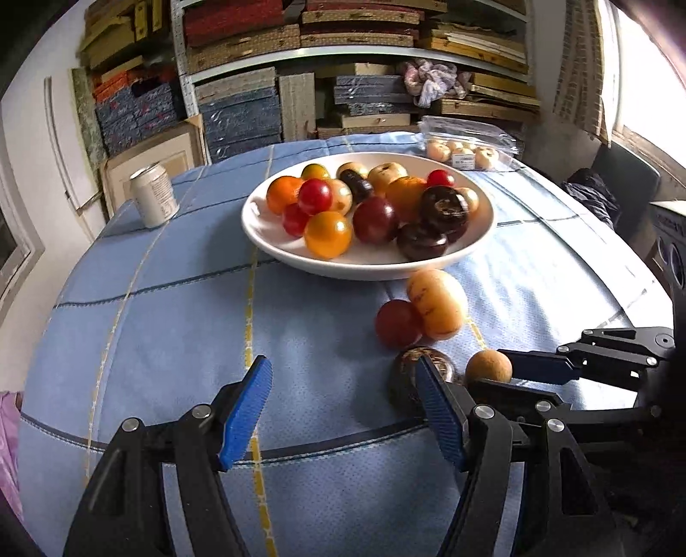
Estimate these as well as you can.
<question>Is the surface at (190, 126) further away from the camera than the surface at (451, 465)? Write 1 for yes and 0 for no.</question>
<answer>1</answer>
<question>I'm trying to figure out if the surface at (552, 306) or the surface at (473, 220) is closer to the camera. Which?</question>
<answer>The surface at (552, 306).</answer>
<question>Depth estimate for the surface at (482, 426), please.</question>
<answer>66 mm.</answer>
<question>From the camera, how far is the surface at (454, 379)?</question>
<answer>132 mm.</answer>
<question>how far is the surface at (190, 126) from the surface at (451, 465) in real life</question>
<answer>1393 mm.</answer>
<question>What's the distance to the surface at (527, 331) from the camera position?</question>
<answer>167 mm.</answer>
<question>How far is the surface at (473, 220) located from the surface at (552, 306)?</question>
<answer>114 mm.</answer>
